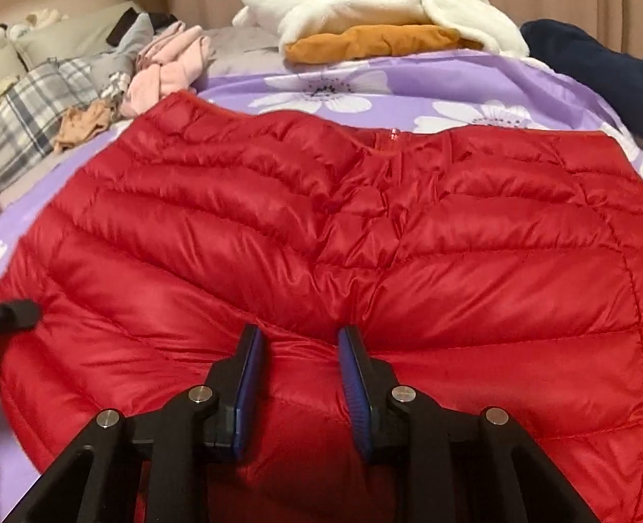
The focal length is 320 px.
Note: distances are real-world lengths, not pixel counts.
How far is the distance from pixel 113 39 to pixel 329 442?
58.47 inches

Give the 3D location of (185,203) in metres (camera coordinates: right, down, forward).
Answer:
(-0.069, -0.030, 0.149)

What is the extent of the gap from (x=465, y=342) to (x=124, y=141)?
0.253 m

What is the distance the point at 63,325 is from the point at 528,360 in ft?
0.670

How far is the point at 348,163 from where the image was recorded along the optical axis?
0.173 m

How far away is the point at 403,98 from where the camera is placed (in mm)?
430

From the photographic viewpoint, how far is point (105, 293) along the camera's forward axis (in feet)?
0.397

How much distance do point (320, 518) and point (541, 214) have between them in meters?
0.156

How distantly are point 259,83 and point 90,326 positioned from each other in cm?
53.6

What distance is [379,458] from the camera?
65mm

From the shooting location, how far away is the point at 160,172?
6.37 inches

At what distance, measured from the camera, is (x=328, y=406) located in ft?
0.309

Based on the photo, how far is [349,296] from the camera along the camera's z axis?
4.90 inches

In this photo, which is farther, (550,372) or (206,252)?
(206,252)

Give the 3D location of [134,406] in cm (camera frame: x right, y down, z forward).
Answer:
(-6.6, 5.3, 9.0)

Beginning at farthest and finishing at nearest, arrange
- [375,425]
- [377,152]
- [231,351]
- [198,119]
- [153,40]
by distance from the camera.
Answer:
[153,40], [198,119], [377,152], [231,351], [375,425]

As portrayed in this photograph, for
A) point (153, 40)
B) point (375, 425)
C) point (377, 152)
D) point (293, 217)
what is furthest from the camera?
point (153, 40)

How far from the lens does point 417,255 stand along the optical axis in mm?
132

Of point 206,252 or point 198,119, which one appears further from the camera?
point 198,119

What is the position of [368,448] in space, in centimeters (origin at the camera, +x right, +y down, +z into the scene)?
(1.2, 4.4, 6.5)

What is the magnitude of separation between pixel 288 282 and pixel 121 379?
79 millimetres

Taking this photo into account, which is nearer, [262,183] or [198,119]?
[262,183]

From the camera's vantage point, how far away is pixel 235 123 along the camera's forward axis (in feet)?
0.621
